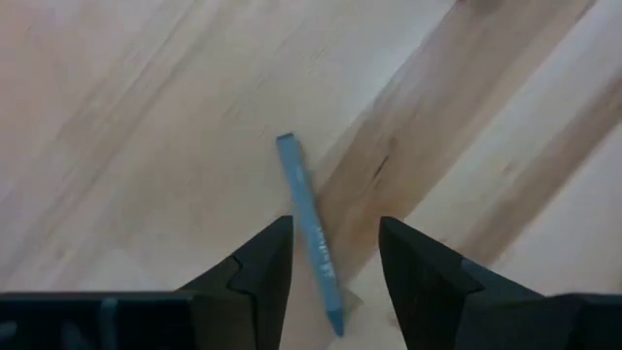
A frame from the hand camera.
Input: Based on this wrist cam shot, is the grey-blue stick left of where the TCP is now?
Output: Yes
Input: How far must you still advance to be level with the grey-blue stick? Round it.
Output: 1 in
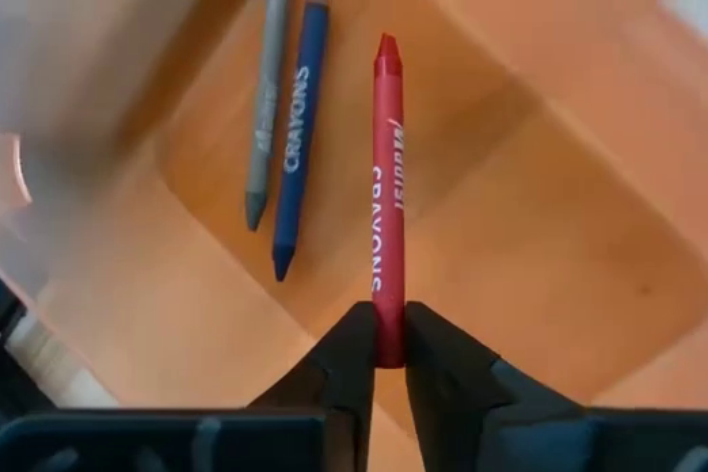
Input: Based on this wrist cam shot, is the orange bin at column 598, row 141 left of where the TCP is now?
Output: No
Input: How far must you still advance to be level with the grey crayon at column 266, row 109? Round it.
Output: 2 in
